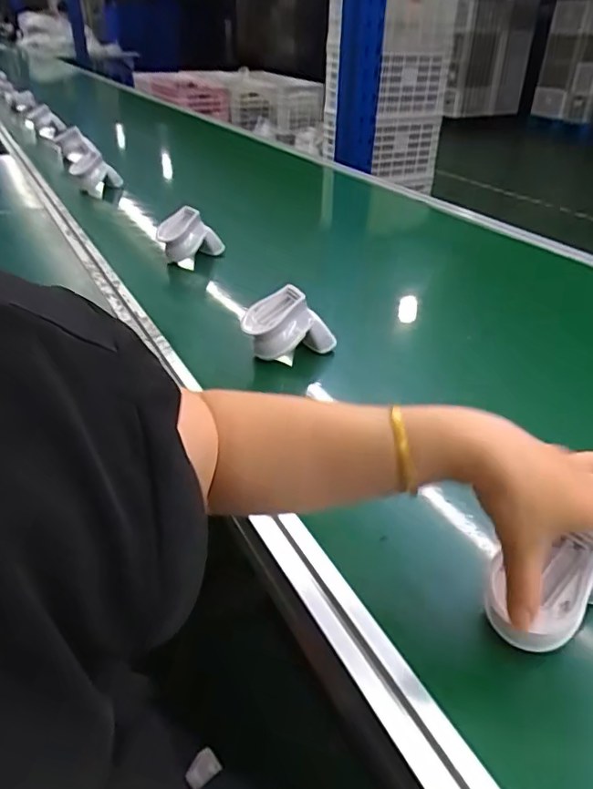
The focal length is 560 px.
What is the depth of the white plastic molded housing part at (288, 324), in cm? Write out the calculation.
Edges: (287, 283), (328, 353)
True size ≈ 10.7 cm
Size in pixels = √((328 − 287)² + (353 − 283)²) = 81 px
Distance from the camera = focal length × true size / size in pixels = 560 × 10.7 / 81 = 74.0 cm
